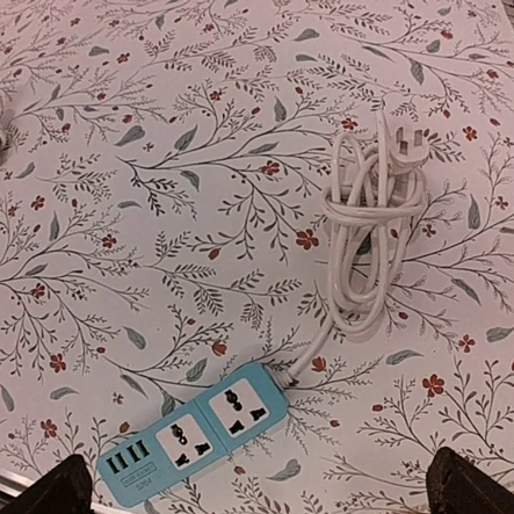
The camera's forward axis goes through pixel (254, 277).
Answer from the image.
Express the teal power strip's location in a fingertip-centered frame whose axes match the camera (x right, y down, z forward). Units: metres.
(-0.010, 0.041, 0.183)

Output the position of the plug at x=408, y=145 minus the position of the fingertips, along camera axes x right, y down, z forward, in metres.
(0.122, -0.157, 0.196)

